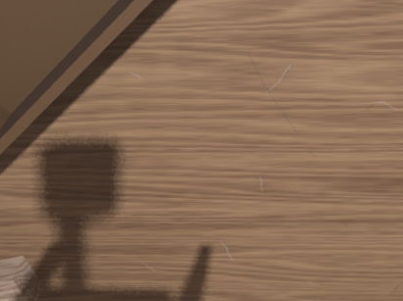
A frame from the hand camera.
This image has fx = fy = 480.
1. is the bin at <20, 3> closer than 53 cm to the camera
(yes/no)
Yes
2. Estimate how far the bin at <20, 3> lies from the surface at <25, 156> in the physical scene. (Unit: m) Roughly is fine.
0.09
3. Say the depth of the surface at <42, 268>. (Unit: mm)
335
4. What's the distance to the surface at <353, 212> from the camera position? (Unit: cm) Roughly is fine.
29
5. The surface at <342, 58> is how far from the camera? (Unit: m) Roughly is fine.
0.24
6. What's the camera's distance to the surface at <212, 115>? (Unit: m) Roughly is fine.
0.26
